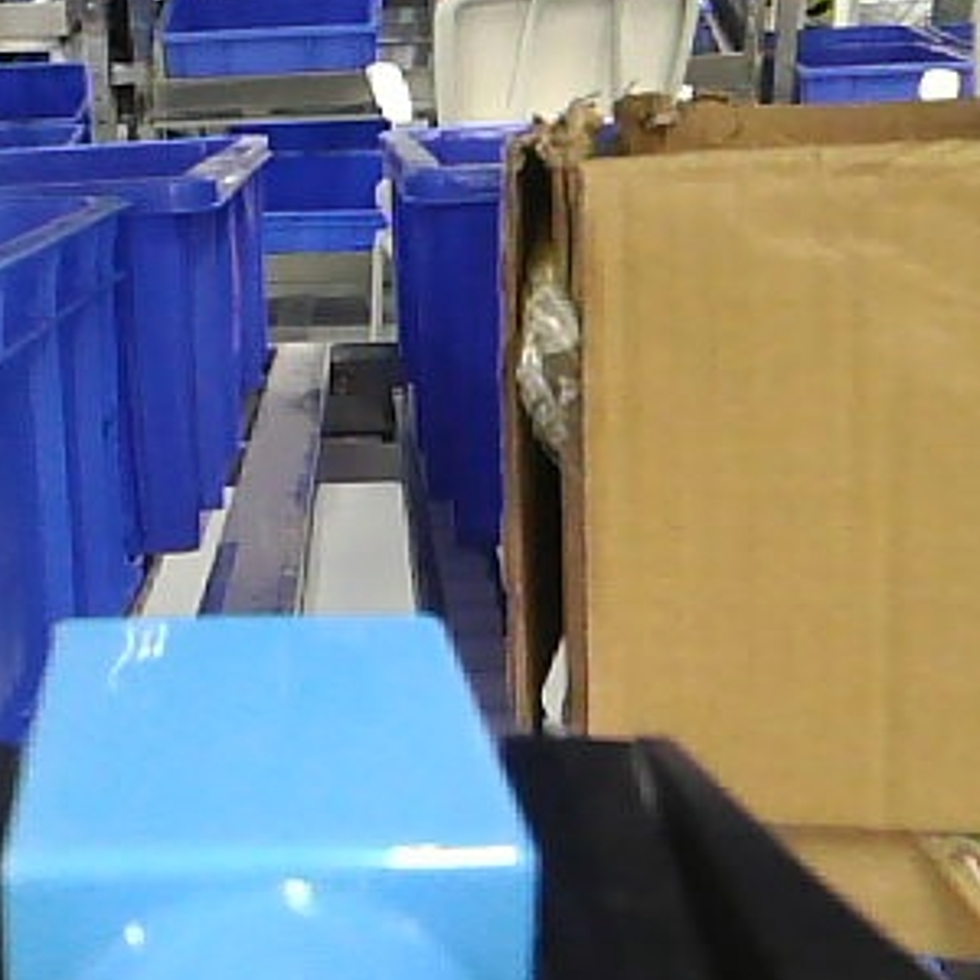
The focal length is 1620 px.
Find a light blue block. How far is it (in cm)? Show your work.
Location: (269, 857)
Edge pixels: (8, 945), (534, 934)
Apparent size = sqrt((534 - 8)^2 + (945 - 934)^2) = 526 px
Actual size: about 2.9 cm
Distance = focal length * actual size / apparent size = 1620 * 2.9 / 526 = 8.9 cm
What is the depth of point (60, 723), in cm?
10.3
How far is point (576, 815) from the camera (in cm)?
10.3
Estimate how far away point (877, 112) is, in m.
0.580
